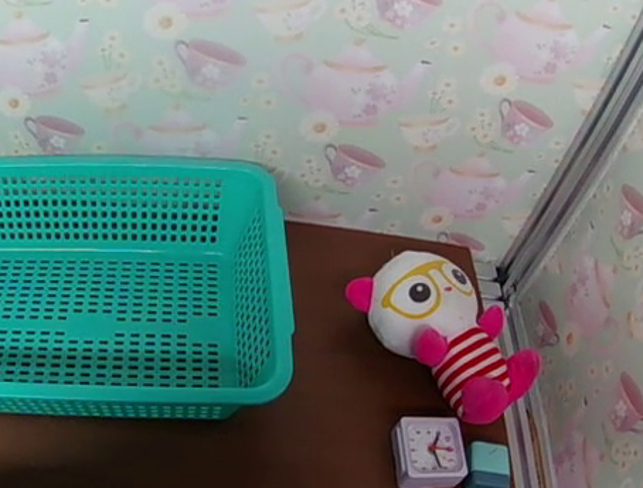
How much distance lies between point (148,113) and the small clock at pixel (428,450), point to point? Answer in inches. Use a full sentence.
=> From point (148,113) to the small clock at pixel (428,450) it is 16.8 in.
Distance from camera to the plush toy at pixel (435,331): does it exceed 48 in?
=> No
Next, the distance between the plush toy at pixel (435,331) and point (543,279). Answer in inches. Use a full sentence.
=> distance from the plush toy at pixel (435,331) to point (543,279) is roughly 8.9 in
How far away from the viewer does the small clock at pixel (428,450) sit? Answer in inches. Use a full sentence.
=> The distance between the lens and the small clock at pixel (428,450) is 20.1 in.
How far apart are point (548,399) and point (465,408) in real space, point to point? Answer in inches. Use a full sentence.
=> The distance separating point (548,399) and point (465,408) is roughly 7.2 in.
